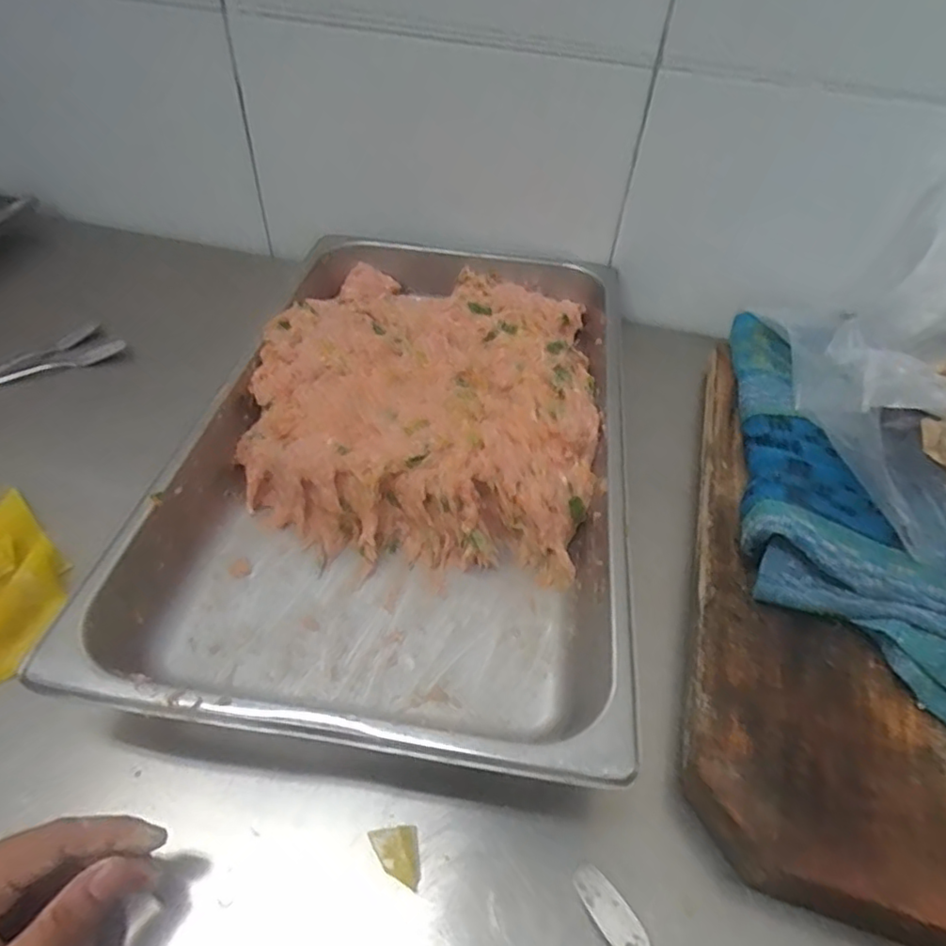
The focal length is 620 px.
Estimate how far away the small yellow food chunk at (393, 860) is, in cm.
32.4
